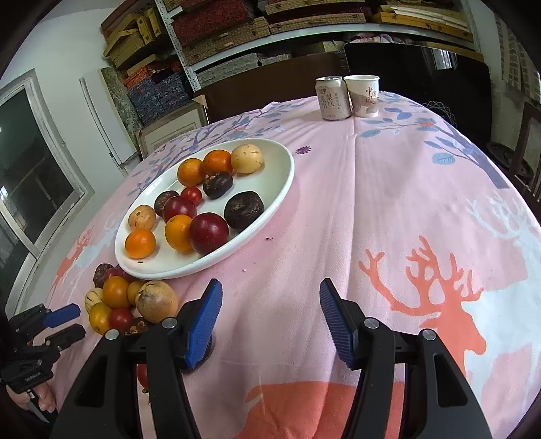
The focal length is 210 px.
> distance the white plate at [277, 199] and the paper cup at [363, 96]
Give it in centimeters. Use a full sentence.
In the real scene, the white plate at [277, 199] and the paper cup at [363, 96] are separated by 31.3 cm, point to point.
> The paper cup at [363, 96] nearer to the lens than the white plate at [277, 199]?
no
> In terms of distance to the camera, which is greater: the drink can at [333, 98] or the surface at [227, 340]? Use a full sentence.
Of the drink can at [333, 98] and the surface at [227, 340], the one with the larger depth is the drink can at [333, 98].
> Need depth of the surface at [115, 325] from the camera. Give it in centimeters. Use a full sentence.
From the lens, the surface at [115, 325] is about 14.6 cm away.
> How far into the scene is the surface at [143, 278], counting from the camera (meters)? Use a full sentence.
The surface at [143, 278] has a depth from the camera of 0.160 m.
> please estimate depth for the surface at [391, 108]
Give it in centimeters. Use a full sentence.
Relative to the camera, the surface at [391, 108] sits at a depth of 33.2 cm.
